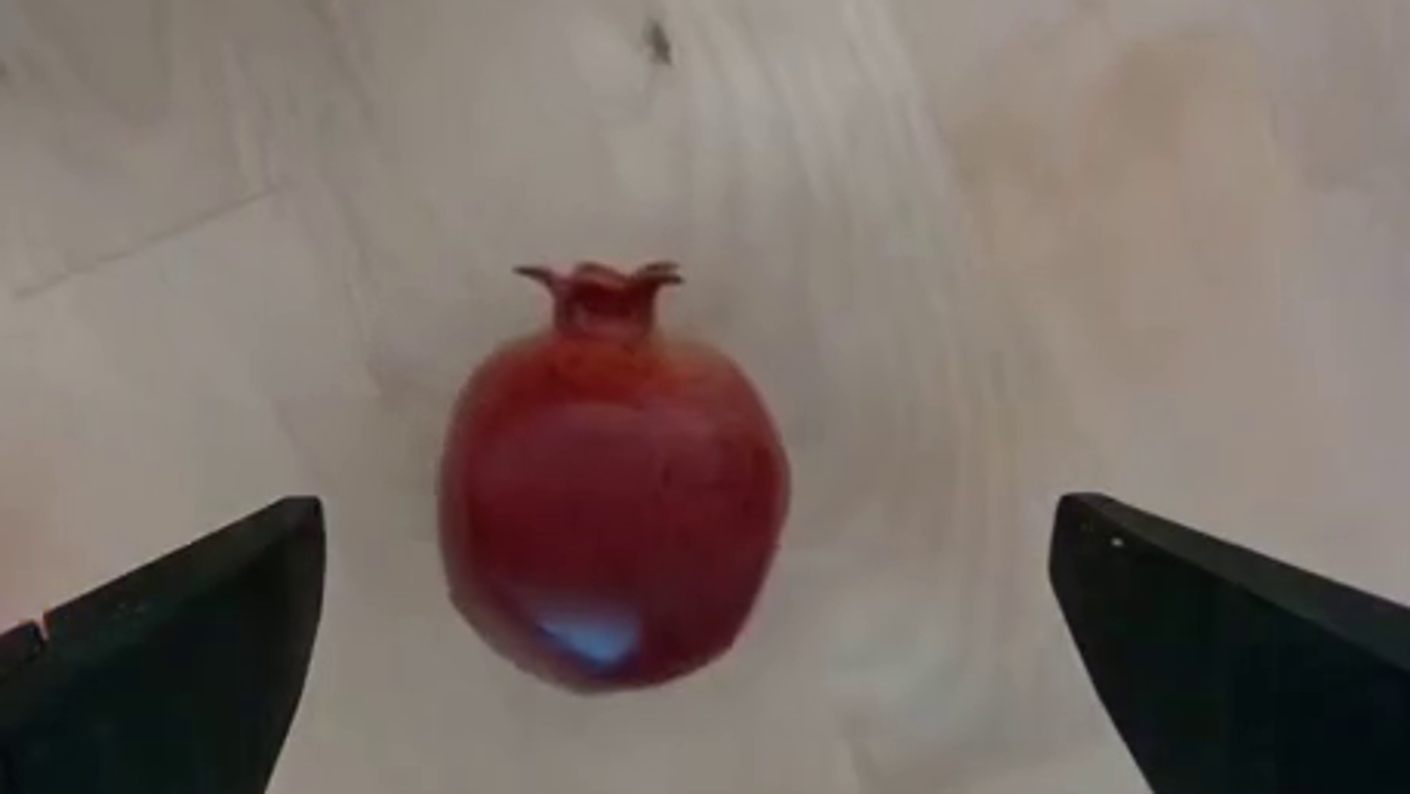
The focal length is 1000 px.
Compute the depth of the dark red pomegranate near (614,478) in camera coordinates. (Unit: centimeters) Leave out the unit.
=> 11.3
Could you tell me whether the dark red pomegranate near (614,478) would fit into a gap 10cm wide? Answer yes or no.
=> Yes.
